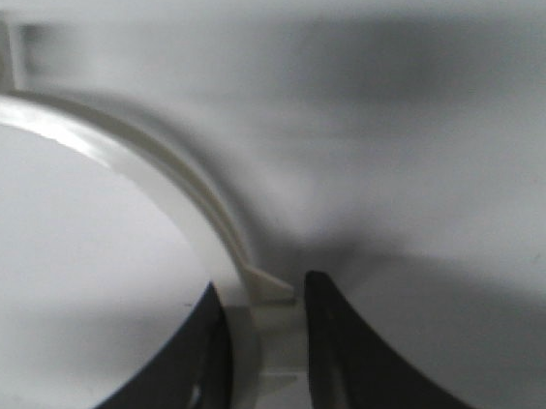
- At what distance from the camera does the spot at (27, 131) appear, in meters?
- Measured from the camera, the spot at (27, 131) is 0.12 meters away.
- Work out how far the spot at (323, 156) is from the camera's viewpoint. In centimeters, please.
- Relative to the camera, the spot at (323, 156) sits at a depth of 12 centimeters.
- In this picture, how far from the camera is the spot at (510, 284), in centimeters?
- Along the camera's viewing axis, the spot at (510, 284) is 13 centimeters out.
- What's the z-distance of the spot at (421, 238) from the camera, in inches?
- Measured from the camera, the spot at (421, 238) is 5 inches away.
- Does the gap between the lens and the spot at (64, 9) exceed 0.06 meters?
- Yes.
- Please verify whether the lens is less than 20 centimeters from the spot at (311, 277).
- Yes.
